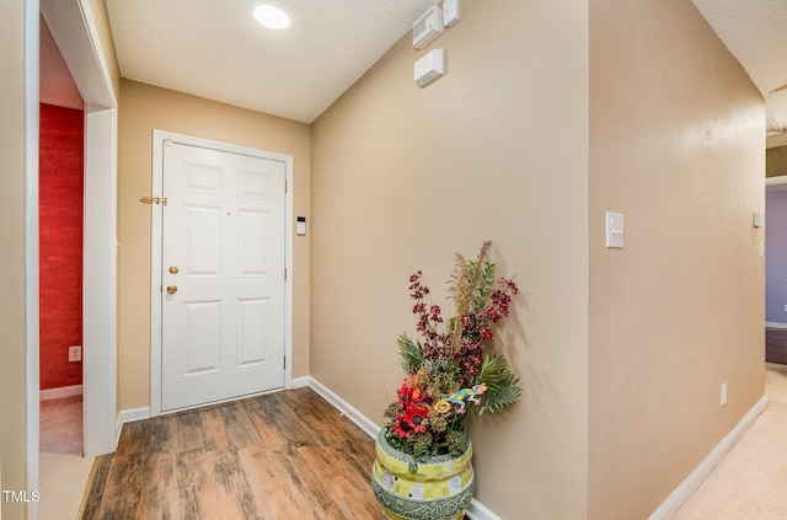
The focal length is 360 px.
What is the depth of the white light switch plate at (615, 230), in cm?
128.4
